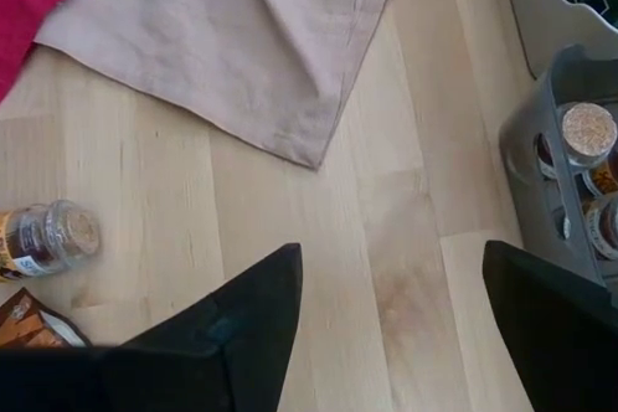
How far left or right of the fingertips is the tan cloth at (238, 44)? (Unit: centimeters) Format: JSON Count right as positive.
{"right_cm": -9.2}
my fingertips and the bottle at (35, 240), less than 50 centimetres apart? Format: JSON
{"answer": true}
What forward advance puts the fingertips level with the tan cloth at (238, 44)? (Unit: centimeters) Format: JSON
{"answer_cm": 20.4}
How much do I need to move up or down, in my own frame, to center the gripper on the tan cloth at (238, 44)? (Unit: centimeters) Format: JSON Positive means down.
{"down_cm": -5.5}
